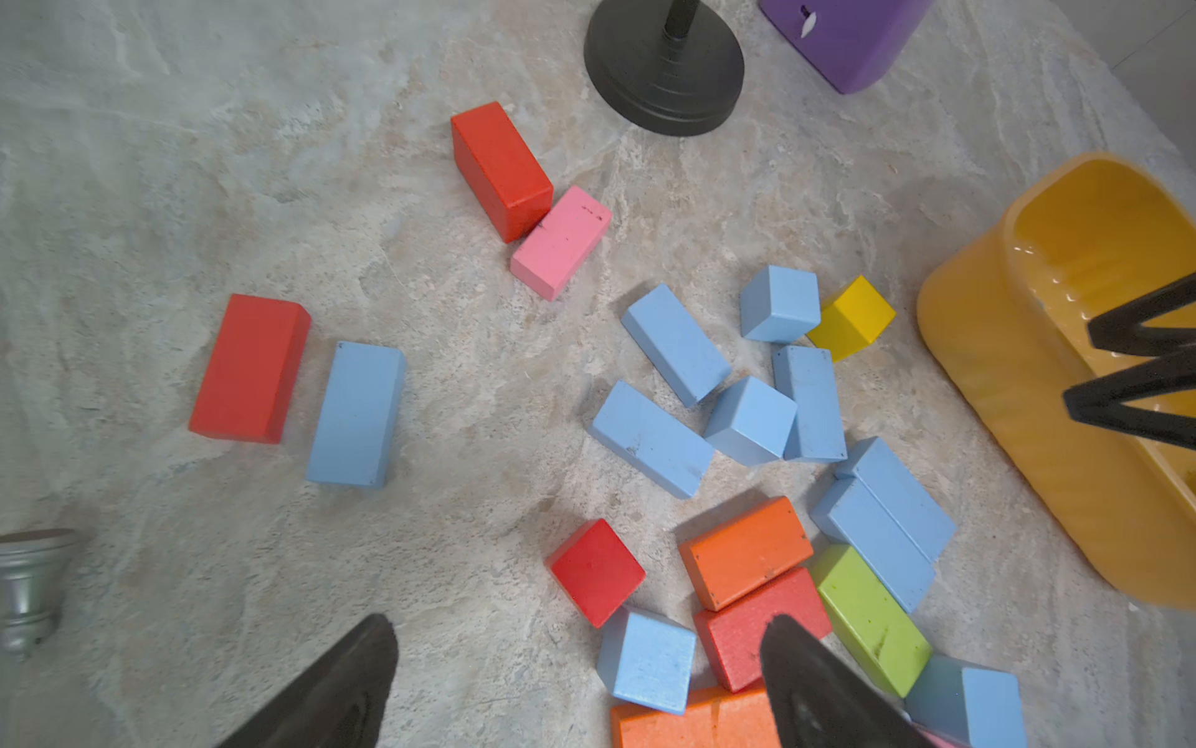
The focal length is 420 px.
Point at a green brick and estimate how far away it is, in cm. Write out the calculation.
Position in the image: (878, 632)
Edges: (842, 641), (894, 600)
Span in pixels = √((894 − 842)² + (641 − 600)²) = 66 px
Real span ≈ 3.1 cm
Distance from the camera = focal length × real span / span in pixels = 420 × 3.1 / 66 = 19.7 cm
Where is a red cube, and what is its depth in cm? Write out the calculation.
Position in the image: (595, 567)
Edges: (569, 594), (626, 548)
Span in pixels = √((626 − 569)² + (594 − 548)²) = 73 px
Real span ≈ 2.8 cm
Distance from the camera = focal length × real span / span in pixels = 420 × 2.8 / 73 = 16.1 cm
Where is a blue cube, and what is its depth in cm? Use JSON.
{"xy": [645, 658], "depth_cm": 16.2}
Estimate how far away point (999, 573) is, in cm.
23.2
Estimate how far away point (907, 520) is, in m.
0.213
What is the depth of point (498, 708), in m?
0.172
